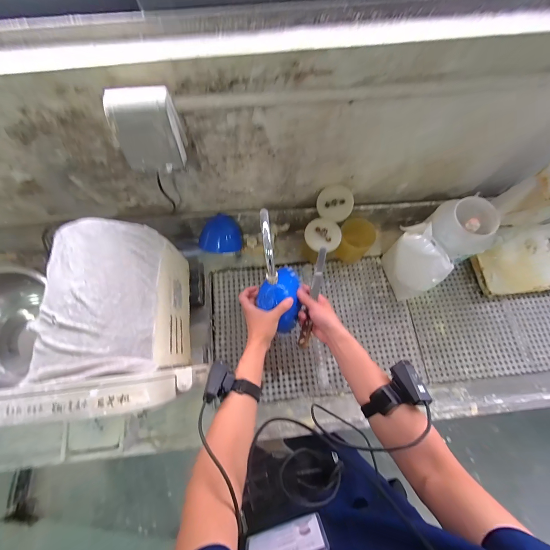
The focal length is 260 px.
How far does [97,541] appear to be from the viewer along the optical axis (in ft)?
3.648

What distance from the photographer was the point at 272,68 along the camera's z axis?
433 millimetres

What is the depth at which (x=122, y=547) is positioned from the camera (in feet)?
3.655

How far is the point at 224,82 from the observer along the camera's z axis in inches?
17.64

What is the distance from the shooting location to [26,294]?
2.151 ft

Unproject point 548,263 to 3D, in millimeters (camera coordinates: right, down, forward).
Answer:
(894, -39, 834)

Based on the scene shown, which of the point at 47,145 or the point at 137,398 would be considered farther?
the point at 47,145

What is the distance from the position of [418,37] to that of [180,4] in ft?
1.252

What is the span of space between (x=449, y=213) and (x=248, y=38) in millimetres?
596

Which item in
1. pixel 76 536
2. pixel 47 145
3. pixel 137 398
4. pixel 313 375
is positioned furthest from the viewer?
pixel 76 536

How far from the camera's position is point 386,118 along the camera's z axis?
553mm

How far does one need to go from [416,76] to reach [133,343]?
27.76 inches

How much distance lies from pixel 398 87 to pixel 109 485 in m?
1.870

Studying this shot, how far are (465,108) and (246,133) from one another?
502 millimetres

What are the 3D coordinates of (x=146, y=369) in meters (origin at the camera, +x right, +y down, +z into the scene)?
(-0.221, 0.163, 0.438)

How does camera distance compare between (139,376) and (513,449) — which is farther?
(513,449)

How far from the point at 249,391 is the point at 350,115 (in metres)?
0.580

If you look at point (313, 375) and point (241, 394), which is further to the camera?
point (313, 375)

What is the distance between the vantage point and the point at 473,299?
2.643ft

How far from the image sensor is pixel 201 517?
12.29 inches

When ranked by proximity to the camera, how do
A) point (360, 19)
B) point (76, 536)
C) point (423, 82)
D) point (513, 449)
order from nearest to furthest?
point (360, 19) → point (423, 82) → point (76, 536) → point (513, 449)

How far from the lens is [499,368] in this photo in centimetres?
73.6

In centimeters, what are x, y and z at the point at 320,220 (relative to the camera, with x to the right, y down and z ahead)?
(13.4, -15.9, 75.4)
